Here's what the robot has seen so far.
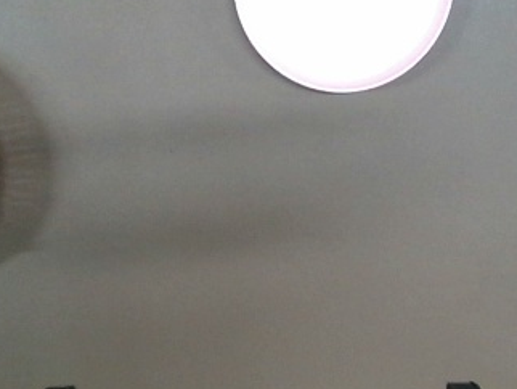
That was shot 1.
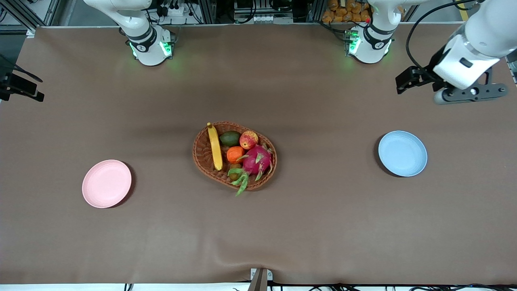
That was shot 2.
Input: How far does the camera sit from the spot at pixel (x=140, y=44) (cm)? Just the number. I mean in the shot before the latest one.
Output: 60.3
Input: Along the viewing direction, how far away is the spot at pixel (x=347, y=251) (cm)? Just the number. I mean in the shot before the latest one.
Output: 63.3
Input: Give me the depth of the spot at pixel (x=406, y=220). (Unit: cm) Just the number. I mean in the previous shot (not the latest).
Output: 61.7
